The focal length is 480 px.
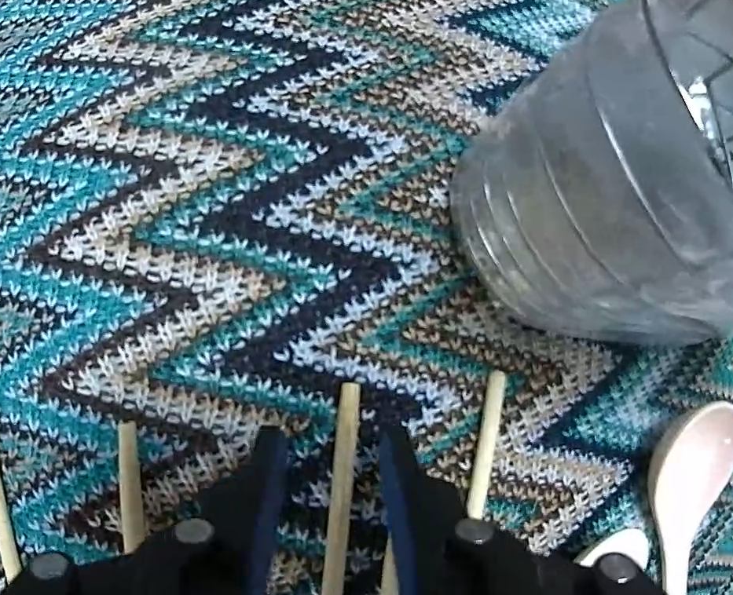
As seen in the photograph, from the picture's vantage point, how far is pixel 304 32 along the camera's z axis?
15.5 centimetres

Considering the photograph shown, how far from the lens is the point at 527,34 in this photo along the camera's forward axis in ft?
0.591

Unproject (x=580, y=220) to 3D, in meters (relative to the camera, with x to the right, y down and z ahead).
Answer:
(0.046, -0.017, 0.096)

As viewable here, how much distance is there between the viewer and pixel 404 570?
78mm

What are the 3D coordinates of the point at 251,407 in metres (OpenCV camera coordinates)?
(-0.031, 0.030, 0.125)

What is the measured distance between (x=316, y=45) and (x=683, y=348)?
188mm

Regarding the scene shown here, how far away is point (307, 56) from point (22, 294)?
122 millimetres

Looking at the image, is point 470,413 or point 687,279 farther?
point 470,413

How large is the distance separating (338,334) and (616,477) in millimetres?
113

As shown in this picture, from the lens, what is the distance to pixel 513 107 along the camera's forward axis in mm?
116

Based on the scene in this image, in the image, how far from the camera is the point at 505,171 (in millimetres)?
115

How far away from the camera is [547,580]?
2.86 inches

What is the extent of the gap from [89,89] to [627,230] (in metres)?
0.162

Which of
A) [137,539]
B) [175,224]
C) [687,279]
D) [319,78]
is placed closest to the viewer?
[687,279]

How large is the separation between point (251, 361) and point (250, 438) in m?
0.021

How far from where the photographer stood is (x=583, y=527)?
0.464ft

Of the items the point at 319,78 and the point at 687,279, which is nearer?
the point at 687,279

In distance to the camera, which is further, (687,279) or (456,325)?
(456,325)

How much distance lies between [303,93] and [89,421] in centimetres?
12.2

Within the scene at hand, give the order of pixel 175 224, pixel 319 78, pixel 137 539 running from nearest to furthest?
pixel 137 539, pixel 175 224, pixel 319 78

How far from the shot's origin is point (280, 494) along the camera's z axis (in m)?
0.096

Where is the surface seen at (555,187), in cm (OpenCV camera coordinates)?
(4.2, -2.4, 9.8)

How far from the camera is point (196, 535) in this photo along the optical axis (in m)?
0.073
